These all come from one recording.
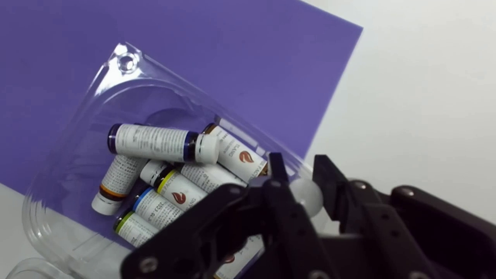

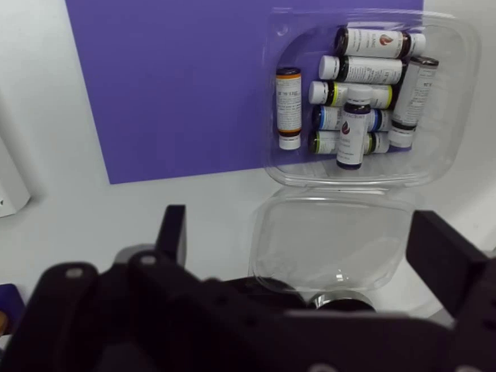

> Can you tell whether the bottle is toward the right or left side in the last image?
Right
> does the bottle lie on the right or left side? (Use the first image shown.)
Left
